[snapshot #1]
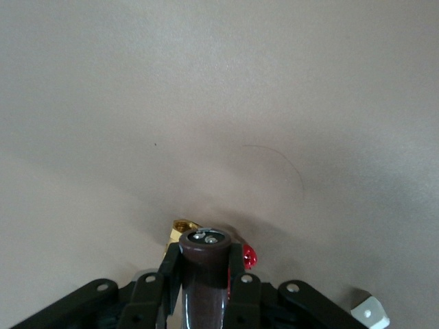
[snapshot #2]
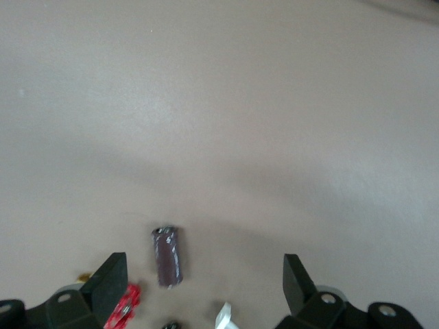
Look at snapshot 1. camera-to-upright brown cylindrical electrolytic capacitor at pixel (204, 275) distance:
6 inches
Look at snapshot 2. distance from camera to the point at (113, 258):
6 inches
